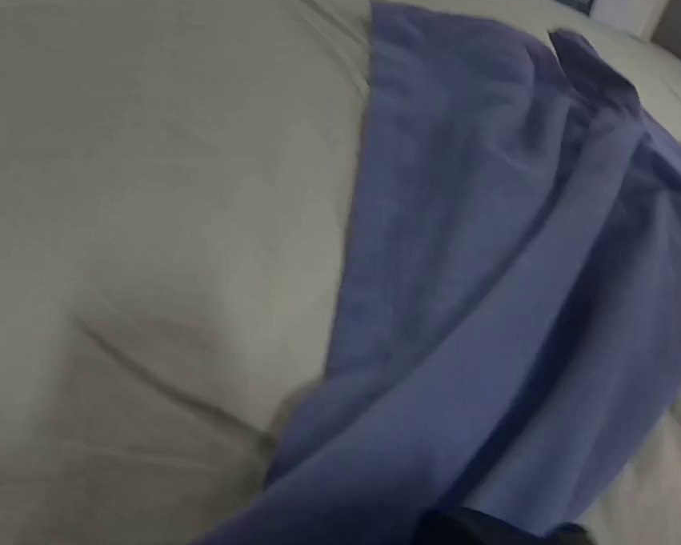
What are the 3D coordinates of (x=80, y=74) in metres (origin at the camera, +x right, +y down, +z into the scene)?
(-0.129, -0.109, 0.197)

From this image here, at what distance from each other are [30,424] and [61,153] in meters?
0.116

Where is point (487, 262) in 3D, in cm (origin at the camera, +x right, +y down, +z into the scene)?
(5.8, -0.4, 17.6)

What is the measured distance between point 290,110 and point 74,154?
105mm

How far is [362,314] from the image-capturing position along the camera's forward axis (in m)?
0.144

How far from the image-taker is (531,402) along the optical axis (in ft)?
0.461

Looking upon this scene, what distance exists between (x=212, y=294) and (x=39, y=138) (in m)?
0.111

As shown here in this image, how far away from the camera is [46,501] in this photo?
8.3 centimetres

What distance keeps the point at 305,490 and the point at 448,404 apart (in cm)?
4.8

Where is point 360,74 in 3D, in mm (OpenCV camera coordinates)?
(17, -119, 263)

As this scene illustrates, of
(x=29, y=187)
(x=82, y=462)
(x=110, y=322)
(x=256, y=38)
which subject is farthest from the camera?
(x=256, y=38)

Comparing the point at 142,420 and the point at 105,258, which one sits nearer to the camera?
the point at 142,420

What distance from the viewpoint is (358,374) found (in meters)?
0.129

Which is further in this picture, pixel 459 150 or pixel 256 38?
pixel 256 38

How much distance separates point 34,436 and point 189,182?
0.108m

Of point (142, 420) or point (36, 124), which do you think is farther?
point (36, 124)

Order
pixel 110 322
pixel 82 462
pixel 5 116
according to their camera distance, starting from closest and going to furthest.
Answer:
1. pixel 82 462
2. pixel 110 322
3. pixel 5 116

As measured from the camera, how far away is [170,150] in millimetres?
173

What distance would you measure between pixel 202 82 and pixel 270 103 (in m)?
0.038

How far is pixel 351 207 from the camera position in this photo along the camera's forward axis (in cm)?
18.0

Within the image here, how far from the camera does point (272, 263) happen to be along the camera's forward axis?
0.493 feet

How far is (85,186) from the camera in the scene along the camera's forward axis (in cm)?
14.8

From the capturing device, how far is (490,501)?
117 mm
